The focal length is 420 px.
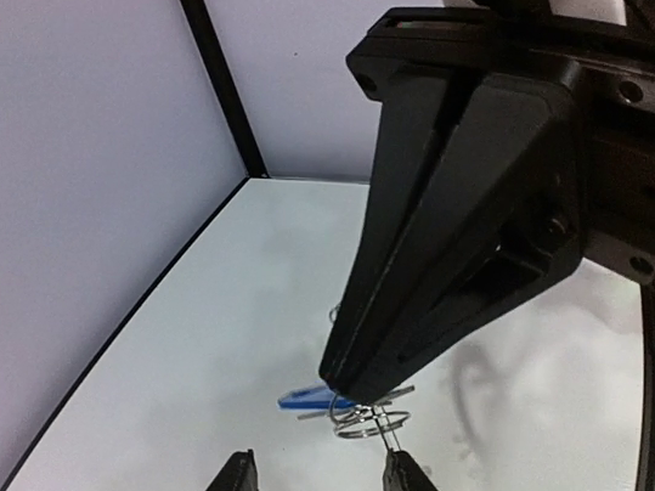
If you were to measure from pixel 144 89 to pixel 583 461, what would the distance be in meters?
0.774

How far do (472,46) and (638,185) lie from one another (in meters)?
0.053

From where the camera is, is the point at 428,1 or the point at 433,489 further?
the point at 428,1

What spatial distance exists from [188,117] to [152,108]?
0.085m

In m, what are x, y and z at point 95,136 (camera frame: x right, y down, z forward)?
(-0.345, -0.164, 0.543)

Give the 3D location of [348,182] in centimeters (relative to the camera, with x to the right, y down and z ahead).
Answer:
(4.0, -12.1, 80.1)

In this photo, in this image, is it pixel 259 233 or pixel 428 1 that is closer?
pixel 428 1

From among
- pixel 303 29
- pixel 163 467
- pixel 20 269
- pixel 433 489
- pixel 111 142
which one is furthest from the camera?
pixel 303 29

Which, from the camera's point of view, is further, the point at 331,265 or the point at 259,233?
the point at 259,233

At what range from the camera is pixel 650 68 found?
62mm

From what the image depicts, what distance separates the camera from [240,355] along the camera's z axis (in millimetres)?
513

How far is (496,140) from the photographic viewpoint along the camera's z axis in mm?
75

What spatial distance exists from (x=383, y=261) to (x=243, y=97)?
0.757 m

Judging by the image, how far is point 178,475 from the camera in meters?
0.397

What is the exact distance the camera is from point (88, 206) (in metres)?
0.551

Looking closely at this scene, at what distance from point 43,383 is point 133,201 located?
1.066 ft

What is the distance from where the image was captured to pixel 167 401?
47.8 centimetres

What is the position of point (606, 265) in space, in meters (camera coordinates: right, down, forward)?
(0.083, 0.006, 0.104)

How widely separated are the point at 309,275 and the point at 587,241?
500 millimetres

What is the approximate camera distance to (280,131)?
790 millimetres

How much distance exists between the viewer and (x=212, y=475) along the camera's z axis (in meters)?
0.393

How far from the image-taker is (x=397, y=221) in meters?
0.090

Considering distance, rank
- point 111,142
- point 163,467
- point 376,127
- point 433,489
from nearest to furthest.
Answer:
point 433,489
point 163,467
point 111,142
point 376,127
